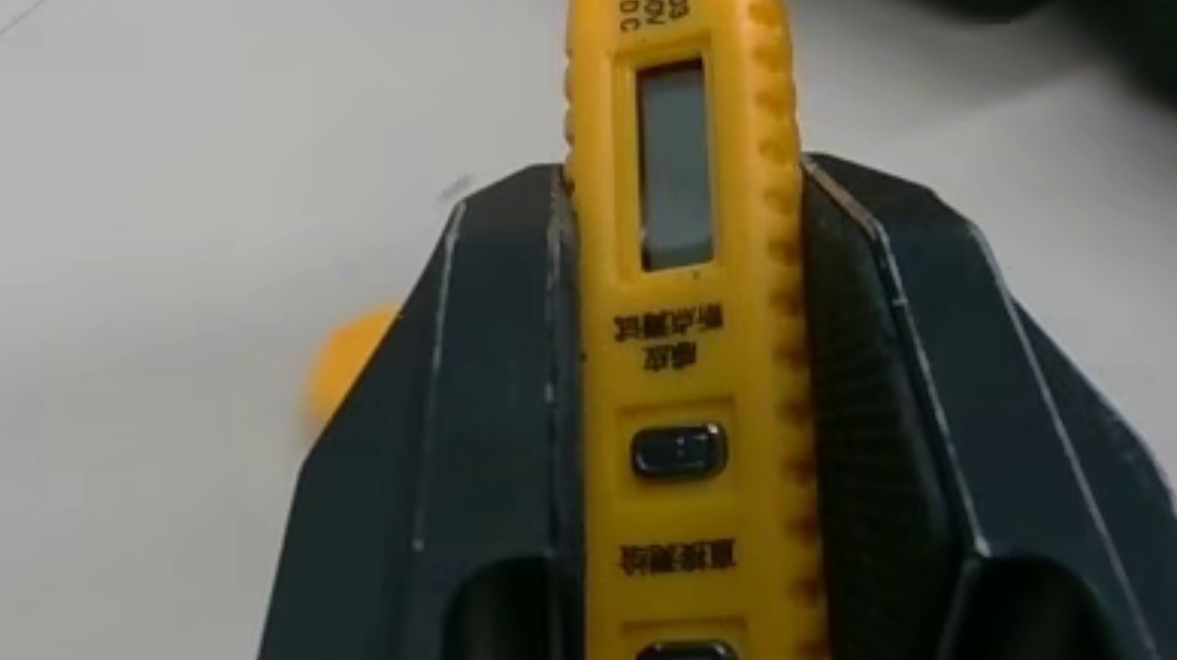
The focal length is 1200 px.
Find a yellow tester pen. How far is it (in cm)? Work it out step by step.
Location: (682, 22)
Edge pixels: (570, 185), (803, 176)
Apparent span = √((803 - 570)² + (185 - 176)²) = 233 px
Actual span ≈ 1.6 cm
Distance = focal length · actual span / apparent span = 1200 · 1.6 / 233 = 8.2 cm
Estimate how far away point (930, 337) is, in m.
0.06
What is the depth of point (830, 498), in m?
0.07
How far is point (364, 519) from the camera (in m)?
0.06
